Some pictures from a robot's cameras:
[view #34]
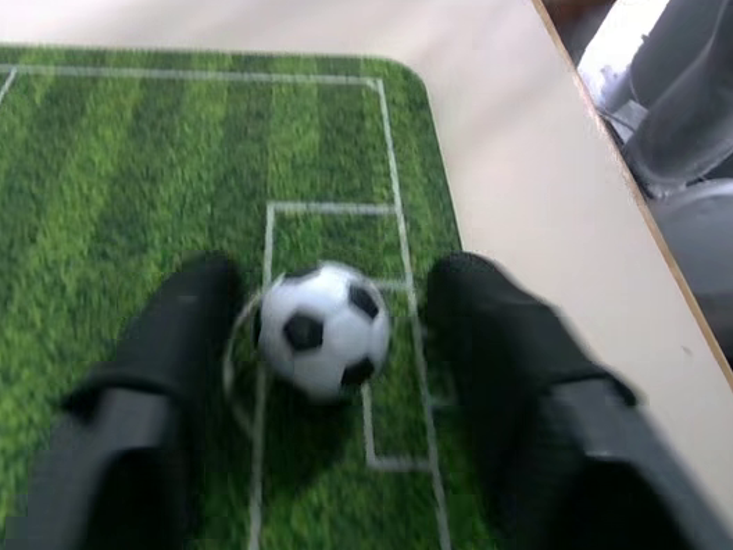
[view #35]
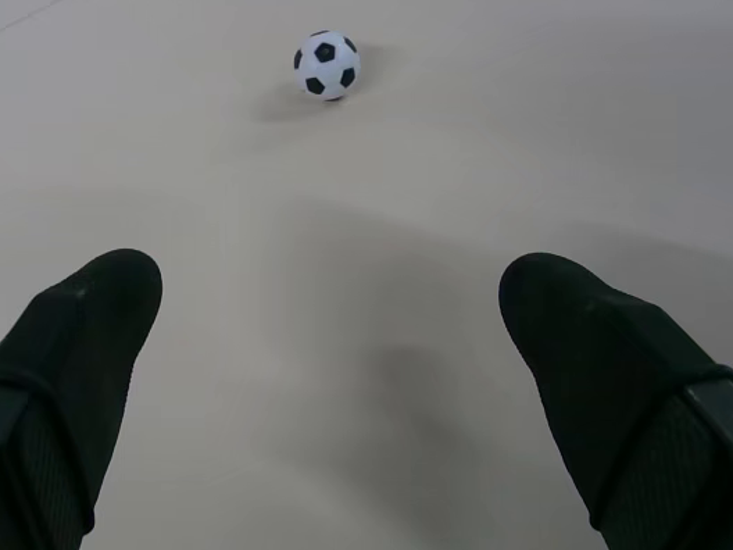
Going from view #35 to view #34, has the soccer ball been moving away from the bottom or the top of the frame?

The top

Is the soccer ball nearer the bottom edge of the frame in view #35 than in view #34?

No

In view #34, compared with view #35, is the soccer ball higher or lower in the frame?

Lower

